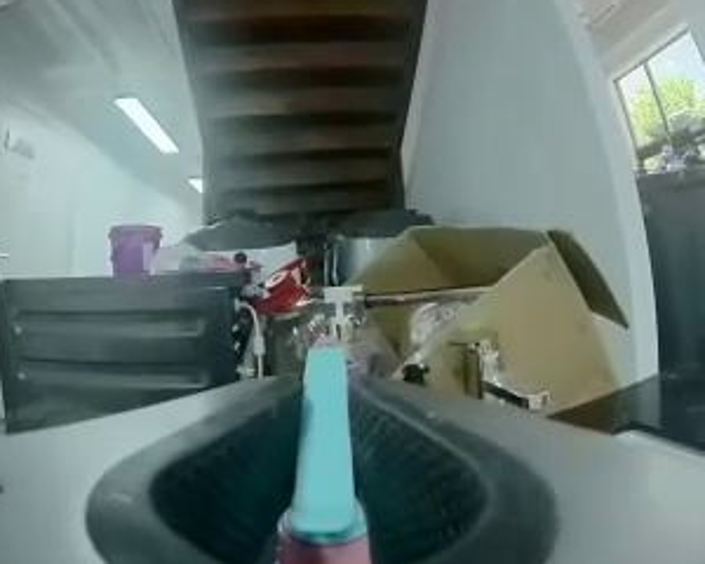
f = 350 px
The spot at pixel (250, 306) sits 657 mm from the camera.
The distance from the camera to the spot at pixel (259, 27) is 1417 mm.
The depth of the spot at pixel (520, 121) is 1132 mm.
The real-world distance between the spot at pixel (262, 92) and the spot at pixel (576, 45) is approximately 1563 mm.
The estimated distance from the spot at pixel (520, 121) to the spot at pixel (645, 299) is 726 mm.
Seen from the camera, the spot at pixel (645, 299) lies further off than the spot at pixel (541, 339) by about 307 mm.
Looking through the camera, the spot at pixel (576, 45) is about 815 mm away.
